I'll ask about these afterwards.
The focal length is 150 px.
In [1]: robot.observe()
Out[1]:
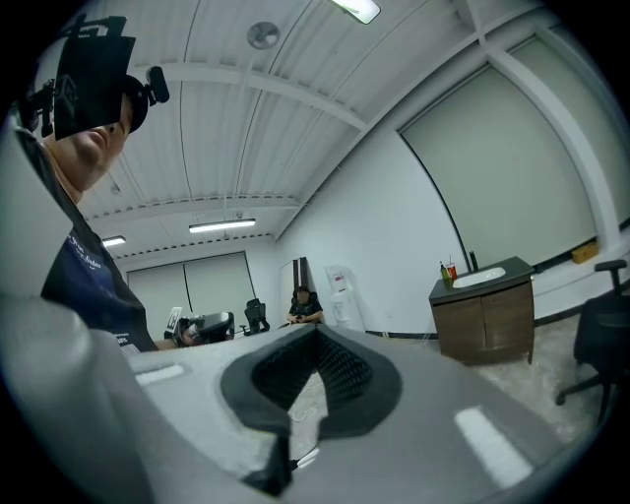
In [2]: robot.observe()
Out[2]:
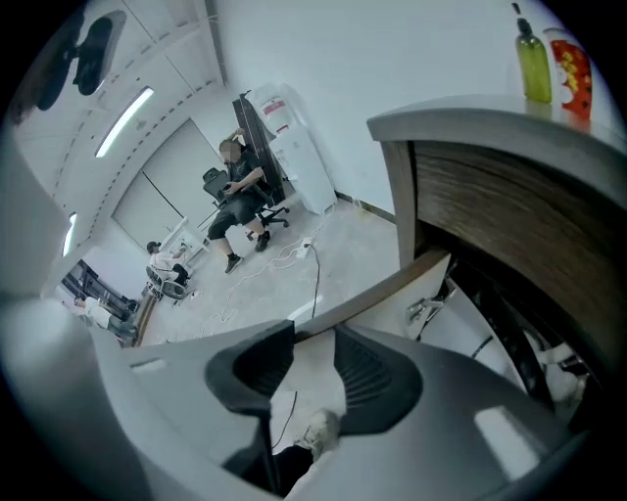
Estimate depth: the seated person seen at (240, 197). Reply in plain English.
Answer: The estimated depth of the seated person seen at (240, 197) from the camera is 4.3 ft.
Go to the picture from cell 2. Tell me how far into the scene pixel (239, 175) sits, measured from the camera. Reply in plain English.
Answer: In camera coordinates, pixel (239, 175) has a depth of 4.3 ft.
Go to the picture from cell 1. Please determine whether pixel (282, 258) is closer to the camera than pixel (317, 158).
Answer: no
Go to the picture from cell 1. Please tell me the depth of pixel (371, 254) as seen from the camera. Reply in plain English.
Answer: The camera is separated from pixel (371, 254) by 6.4 ft.
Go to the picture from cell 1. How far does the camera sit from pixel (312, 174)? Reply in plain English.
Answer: Along the camera's viewing axis, pixel (312, 174) is 7.8 ft out.
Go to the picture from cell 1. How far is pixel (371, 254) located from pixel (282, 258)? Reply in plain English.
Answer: The distance separating pixel (371, 254) and pixel (282, 258) is roughly 10.0 ft.
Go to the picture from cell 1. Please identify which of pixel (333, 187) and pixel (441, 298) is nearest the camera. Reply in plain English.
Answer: Out of pixel (333, 187) and pixel (441, 298), closest to the camera is pixel (441, 298).
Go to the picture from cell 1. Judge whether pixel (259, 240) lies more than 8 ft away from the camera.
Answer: yes
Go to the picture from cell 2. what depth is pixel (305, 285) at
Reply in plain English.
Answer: Pixel (305, 285) lies at roughly 3.3 ft from the camera.
